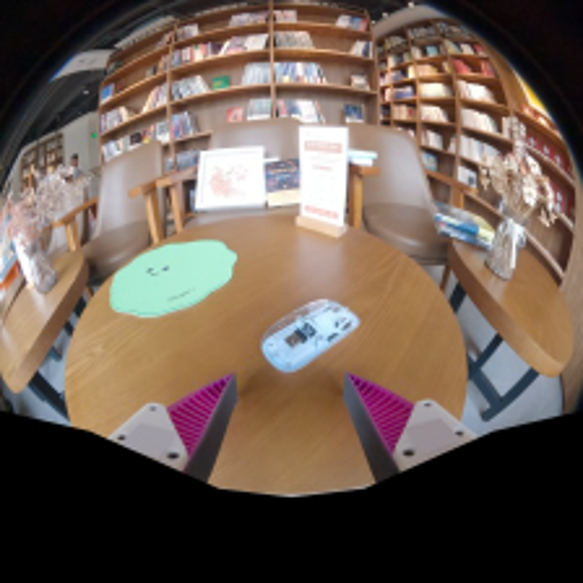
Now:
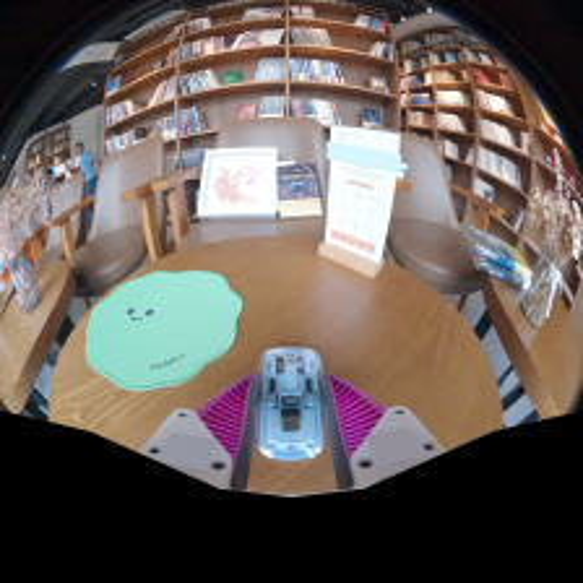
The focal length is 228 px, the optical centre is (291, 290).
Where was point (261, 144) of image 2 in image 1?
[249, 143]
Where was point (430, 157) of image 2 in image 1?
[405, 146]
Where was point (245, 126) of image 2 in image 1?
[235, 127]
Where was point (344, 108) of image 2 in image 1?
[327, 106]
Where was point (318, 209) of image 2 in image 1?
[302, 198]
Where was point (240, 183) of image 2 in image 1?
[232, 179]
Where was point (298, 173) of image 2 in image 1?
[282, 167]
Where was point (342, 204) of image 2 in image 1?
[310, 184]
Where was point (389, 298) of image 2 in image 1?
[349, 249]
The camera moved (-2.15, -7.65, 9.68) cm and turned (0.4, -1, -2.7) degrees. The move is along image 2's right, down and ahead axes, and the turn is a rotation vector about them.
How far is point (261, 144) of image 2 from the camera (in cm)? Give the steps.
In image 1: (249, 143)
Lens distortion: too large to triangulate
Depth by eye ≈ 78.6 cm
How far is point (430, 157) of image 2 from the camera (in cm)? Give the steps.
In image 1: (405, 146)
Lens distortion: too large to triangulate
Depth by eye ≈ 78.7 cm
